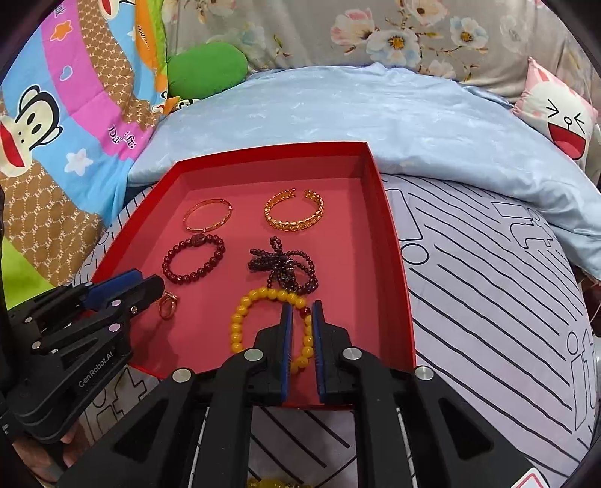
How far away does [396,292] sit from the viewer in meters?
0.122

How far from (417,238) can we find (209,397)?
19.5 centimetres

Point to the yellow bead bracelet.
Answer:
[271, 327]

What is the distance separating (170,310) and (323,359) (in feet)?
0.492

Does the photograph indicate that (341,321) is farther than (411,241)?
No

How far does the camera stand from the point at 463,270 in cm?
16.1

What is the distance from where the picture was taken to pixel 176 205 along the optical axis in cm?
26.5

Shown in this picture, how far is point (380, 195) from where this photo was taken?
0.167 meters

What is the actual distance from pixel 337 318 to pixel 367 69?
90.0 cm

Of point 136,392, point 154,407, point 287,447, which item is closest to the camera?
point 154,407

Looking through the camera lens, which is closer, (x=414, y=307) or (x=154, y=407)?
(x=154, y=407)

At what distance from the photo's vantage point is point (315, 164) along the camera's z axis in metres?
0.249

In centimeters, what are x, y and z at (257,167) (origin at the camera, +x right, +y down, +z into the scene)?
(-5.2, -10.0, 25.9)

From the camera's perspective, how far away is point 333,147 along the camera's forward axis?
0.763ft

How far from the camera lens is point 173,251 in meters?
0.211

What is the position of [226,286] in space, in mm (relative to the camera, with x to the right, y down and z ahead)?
(-61, 27, 182)

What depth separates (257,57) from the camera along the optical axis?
0.719 meters

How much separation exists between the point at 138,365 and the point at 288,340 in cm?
14.5
